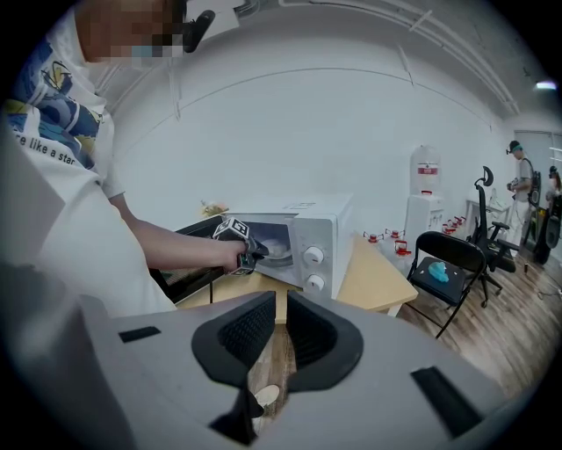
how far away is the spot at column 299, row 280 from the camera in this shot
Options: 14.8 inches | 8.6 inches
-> 14.8 inches
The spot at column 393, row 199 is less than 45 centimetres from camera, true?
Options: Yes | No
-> No
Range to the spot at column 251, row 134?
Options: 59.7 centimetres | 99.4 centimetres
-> 99.4 centimetres
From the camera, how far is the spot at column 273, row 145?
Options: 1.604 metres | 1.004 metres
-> 1.004 metres
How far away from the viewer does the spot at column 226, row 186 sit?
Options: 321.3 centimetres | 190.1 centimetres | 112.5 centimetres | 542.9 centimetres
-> 112.5 centimetres
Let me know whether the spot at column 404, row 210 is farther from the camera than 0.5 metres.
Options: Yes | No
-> Yes
